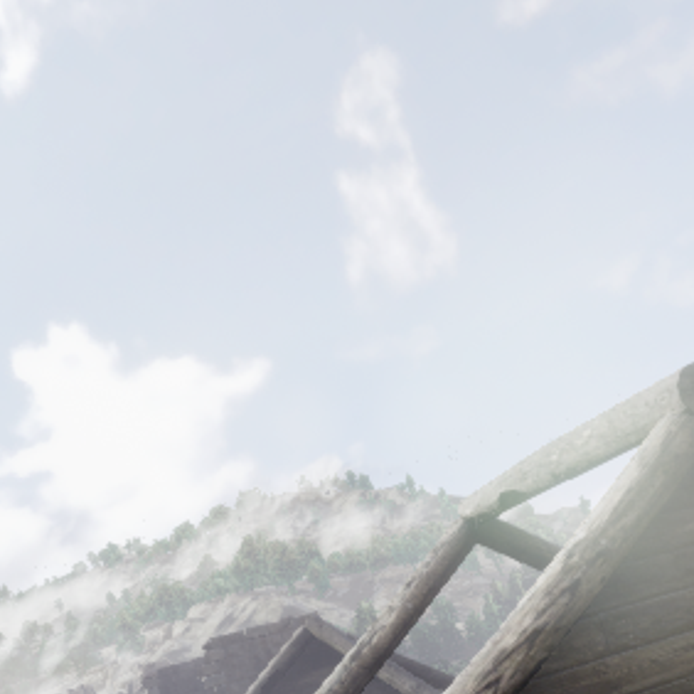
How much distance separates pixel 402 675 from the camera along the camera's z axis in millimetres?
16635

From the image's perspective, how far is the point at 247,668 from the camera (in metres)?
26.1

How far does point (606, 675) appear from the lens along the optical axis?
5479 millimetres

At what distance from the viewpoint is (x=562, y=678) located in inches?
211

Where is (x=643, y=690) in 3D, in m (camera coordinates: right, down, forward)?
(2.18, 2.56, 5.52)

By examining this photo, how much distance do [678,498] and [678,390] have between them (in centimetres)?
89

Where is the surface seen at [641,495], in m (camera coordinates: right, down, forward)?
(2.29, 1.20, 5.99)

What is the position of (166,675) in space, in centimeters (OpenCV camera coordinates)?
(-718, 1333, 3029)

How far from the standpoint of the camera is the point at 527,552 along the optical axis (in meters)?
10.8

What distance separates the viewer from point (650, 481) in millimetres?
6062

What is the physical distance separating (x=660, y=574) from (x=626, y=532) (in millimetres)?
518

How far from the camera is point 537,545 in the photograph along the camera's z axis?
1087 cm

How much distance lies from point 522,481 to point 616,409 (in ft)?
6.79

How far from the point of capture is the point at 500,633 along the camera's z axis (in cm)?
538

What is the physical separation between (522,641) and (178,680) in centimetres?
2868

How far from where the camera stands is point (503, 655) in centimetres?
520
